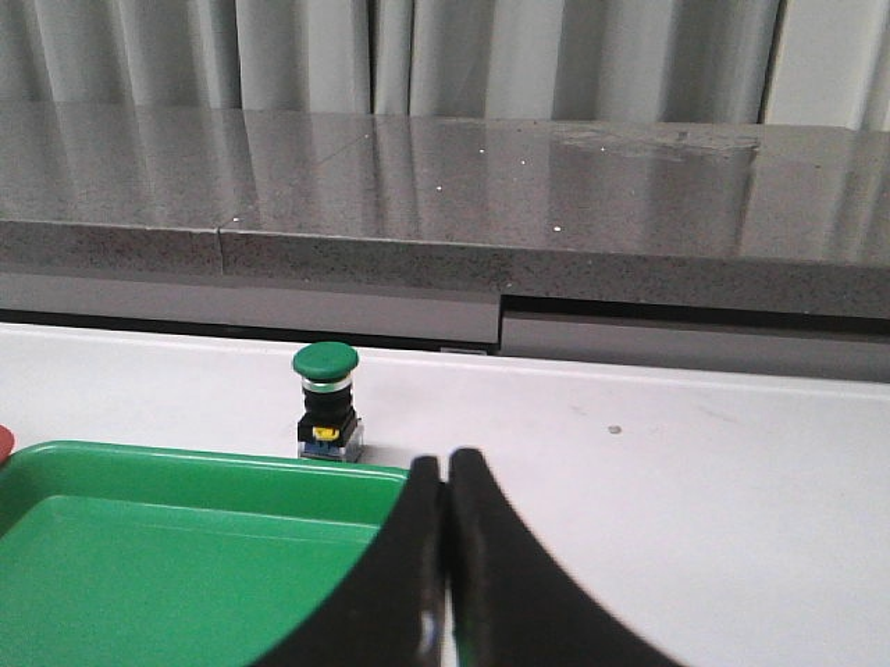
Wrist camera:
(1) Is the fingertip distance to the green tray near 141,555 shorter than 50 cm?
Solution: yes
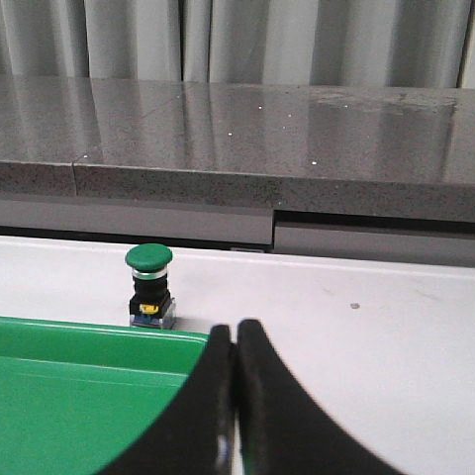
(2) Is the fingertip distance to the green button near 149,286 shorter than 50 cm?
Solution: yes
